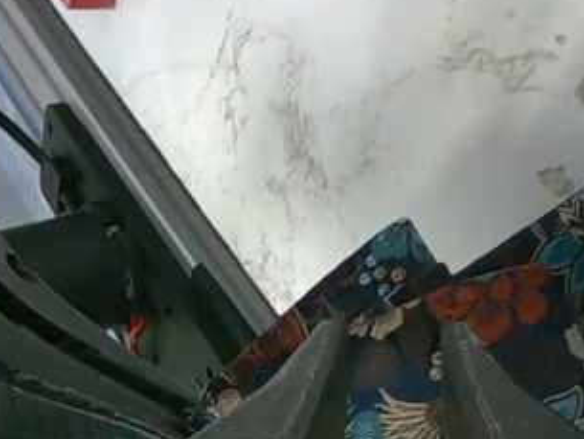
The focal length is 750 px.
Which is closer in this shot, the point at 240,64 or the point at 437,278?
the point at 437,278

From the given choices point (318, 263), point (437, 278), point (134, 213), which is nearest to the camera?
point (437, 278)

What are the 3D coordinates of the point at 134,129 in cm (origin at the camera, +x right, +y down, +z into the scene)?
(-7.7, -4.5, 38.9)

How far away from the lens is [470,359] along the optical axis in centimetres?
11.5

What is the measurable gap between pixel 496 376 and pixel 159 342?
30.5 cm

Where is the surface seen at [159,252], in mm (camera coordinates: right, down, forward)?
(-63, 16, 379)

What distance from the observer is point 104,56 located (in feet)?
1.292

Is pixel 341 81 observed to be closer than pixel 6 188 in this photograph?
Yes

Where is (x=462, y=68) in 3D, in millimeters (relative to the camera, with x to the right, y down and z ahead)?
(48, -42, 206)

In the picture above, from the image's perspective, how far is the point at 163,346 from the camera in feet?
1.281

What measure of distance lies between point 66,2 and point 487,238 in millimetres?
243

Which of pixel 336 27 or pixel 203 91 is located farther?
pixel 203 91

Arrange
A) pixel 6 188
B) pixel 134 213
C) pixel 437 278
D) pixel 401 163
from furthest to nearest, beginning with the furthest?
pixel 6 188 → pixel 134 213 → pixel 401 163 → pixel 437 278

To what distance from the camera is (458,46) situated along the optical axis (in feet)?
0.674

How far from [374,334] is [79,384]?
64 millimetres

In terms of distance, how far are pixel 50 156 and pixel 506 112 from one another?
0.320 metres

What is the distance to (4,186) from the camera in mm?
566

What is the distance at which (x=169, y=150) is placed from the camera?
360mm

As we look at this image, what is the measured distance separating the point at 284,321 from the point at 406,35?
9.5 cm

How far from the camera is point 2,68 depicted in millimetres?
518

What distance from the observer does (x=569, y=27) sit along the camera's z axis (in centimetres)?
17.6

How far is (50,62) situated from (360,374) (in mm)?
351

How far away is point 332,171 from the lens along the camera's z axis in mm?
265
